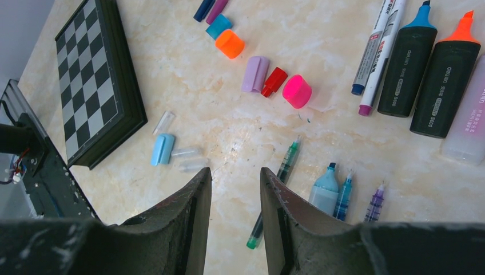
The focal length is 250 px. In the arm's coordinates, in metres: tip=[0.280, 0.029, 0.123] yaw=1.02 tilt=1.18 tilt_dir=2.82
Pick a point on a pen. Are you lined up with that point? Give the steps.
Pen: pixel (290, 157)
Where the gripper would land if it went straight down: (294, 185)
Gap right in the image ≈ 0.000 m
Gap up in the image ≈ 0.027 m
Image right, in the arm's axes = (cos(yaw), sin(yaw)) = (cos(1.02), sin(1.02)) = (0.523, 0.852)
Image up, in the arm's axes = (-sin(yaw), cos(yaw)) = (-0.852, 0.523)
Move = gap right × image right + gap up × image up = 0.000 × (0.523, 0.852) + 0.027 × (-0.852, 0.523) = (-0.023, 0.014) m
Target = tip + move = (0.280, 0.029) + (-0.023, 0.014) = (0.257, 0.043) m
Length of the move = √((-0.023)² + 0.014²) = 0.027 m
Lined up (within 0.02 m)? 0.027 ≥ 0.02, so no
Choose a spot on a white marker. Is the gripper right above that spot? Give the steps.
White marker: pixel (391, 30)
Where the gripper would land if it went straight down: (294, 185)
Gap right in the image ≈ 0.102 m
Gap up in the image ≈ 0.131 m
Image right, in the arm's axes = (cos(yaw), sin(yaw)) = (cos(1.02), sin(1.02)) = (0.523, 0.852)
Image up, in the arm's axes = (-sin(yaw), cos(yaw)) = (-0.852, 0.523)
Move = gap right × image right + gap up × image up = 0.102 × (0.523, 0.852) + 0.131 × (-0.852, 0.523) = (-0.058, 0.155) m
Target = tip + move = (0.280, 0.029) + (-0.058, 0.155) = (0.222, 0.184) m
Length of the move = √((-0.058)² + 0.155²) = 0.165 m
Lined up (within 0.02 m)? 0.165 ≥ 0.02, so no
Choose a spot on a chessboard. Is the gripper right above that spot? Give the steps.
Chessboard: pixel (103, 109)
Where the gripper would land if it went straight down: (294, 185)
Gap right in the image ≈ -0.281 m
Gap up in the image ≈ 0.122 m
Image right, in the arm's axes = (cos(yaw), sin(yaw)) = (cos(1.02), sin(1.02)) = (0.523, 0.852)
Image up, in the arm's axes = (-sin(yaw), cos(yaw)) = (-0.852, 0.523)
Move = gap right × image right + gap up × image up = -0.281 × (0.523, 0.852) + 0.122 × (-0.852, 0.523) = (-0.251, -0.176) m
Target = tip + move = (0.280, 0.029) + (-0.251, -0.176) = (0.029, -0.147) m
Length of the move = √((-0.251)² + (-0.176)²) = 0.307 m
Lined up (within 0.02 m)? 0.307 ≥ 0.02, so no
